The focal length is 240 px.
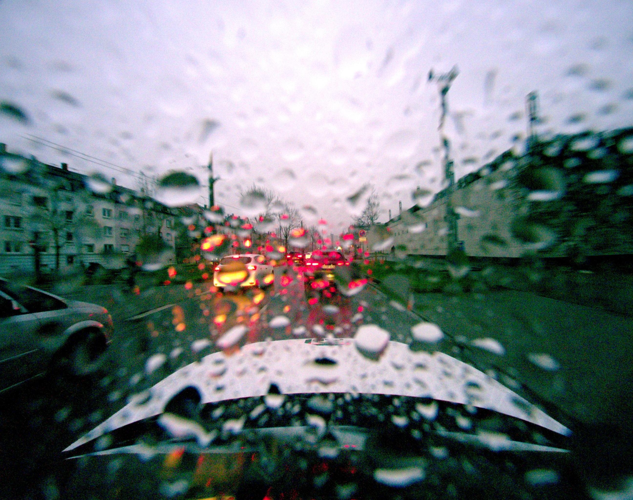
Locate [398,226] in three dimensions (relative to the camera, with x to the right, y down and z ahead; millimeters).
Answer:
(12813, -3577, 39028)

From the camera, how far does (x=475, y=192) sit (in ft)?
56.0

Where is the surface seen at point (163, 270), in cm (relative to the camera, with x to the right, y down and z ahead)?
(-1700, 235, 2555)

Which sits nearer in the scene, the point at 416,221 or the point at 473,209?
the point at 473,209

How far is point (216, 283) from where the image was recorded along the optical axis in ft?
28.4

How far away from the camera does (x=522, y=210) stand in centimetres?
1296

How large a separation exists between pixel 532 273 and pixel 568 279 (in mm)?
1915

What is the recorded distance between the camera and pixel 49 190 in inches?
1308

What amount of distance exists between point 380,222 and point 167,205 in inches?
892

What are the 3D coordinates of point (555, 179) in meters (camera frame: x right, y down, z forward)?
(11.91, -3.49, 12.03)

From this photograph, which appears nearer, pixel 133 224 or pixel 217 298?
pixel 217 298

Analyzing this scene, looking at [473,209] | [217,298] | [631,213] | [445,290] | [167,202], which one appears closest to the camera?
[445,290]

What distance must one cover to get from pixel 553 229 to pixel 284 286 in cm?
1378

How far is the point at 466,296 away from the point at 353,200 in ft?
45.9

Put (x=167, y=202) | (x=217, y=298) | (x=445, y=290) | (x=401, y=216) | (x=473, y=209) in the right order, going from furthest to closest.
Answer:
1. (x=401, y=216)
2. (x=167, y=202)
3. (x=473, y=209)
4. (x=217, y=298)
5. (x=445, y=290)

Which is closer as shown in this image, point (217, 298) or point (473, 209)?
point (217, 298)

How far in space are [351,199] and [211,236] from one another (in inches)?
444

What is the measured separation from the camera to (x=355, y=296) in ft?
27.2

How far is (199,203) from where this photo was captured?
56.6 ft

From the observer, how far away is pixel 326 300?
8.35 metres

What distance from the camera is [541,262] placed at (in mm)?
12068

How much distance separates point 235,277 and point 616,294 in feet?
34.4

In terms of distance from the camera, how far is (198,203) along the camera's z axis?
56.4 ft
